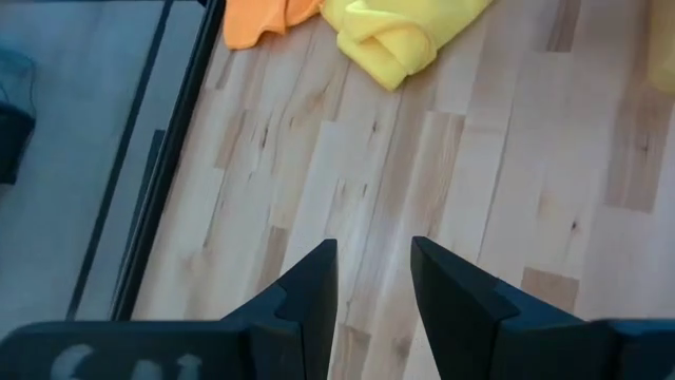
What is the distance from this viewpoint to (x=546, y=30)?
362 mm

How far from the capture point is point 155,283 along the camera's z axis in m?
0.501

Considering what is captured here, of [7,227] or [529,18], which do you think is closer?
[529,18]

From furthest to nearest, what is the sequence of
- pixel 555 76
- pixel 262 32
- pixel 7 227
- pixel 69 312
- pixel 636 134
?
1. pixel 7 227
2. pixel 69 312
3. pixel 262 32
4. pixel 555 76
5. pixel 636 134

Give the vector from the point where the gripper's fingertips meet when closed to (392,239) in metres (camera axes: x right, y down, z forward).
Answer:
(0.049, 0.032, 0.275)

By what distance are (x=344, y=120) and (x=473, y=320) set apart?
38.6cm

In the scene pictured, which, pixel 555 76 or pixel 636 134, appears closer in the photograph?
pixel 636 134

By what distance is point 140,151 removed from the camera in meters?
1.830

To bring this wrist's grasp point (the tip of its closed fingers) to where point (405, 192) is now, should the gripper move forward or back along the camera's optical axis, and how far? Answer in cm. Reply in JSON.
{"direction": "forward", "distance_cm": 27.9}

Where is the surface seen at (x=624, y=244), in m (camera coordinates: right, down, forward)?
(0.257, 0.046, 0.306)

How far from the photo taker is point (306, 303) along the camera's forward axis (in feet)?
0.211

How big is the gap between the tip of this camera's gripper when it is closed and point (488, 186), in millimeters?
288

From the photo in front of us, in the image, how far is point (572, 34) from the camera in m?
0.352

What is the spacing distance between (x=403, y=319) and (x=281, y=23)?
1.340ft

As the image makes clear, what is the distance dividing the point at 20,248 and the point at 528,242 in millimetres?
2815

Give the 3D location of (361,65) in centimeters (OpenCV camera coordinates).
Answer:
(2.6, -16.0, 42.8)

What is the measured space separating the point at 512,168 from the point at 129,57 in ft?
7.636

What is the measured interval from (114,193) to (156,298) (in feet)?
5.498

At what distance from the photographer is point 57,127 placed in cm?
216.4

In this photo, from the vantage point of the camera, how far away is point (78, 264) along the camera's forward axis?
1872mm

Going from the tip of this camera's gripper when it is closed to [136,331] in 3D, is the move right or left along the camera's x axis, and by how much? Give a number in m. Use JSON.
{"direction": "left", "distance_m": 0.031}

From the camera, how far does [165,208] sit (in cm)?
51.8

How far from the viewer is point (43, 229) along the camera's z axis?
2044 mm

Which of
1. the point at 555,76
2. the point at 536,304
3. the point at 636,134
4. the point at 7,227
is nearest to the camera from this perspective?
the point at 536,304

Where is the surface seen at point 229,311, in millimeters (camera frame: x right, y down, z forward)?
(-146, 155, 447)

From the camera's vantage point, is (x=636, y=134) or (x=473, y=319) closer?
(x=473, y=319)

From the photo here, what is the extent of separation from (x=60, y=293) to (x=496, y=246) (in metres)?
2.372
